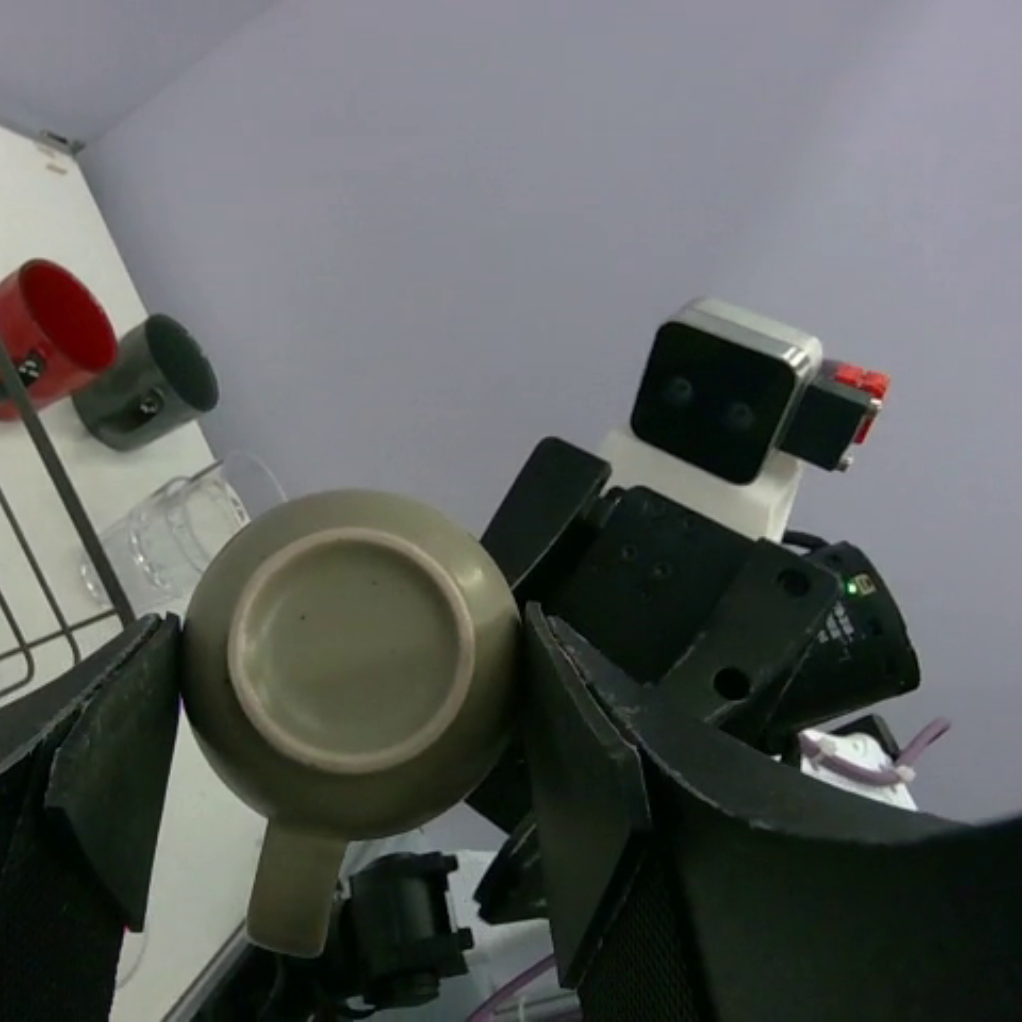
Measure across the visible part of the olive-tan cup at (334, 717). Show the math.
True size ≈ 5.6 cm
Edges: (205, 755), (514, 666)
Size in pixels = √((514 − 205)² + (755 − 666)²) = 322 px
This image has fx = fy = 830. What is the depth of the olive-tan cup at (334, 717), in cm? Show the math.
Distance from the camera = focal length × true size / size in pixels = 830 × 5.6 / 322 = 14.4 cm
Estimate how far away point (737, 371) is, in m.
0.22
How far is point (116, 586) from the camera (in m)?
0.46
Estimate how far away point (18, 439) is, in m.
0.60
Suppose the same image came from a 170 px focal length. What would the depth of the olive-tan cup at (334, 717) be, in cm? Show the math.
Distance from the camera = focal length × true size / size in pixels = 170 × 5.6 / 322 = 3.0 cm
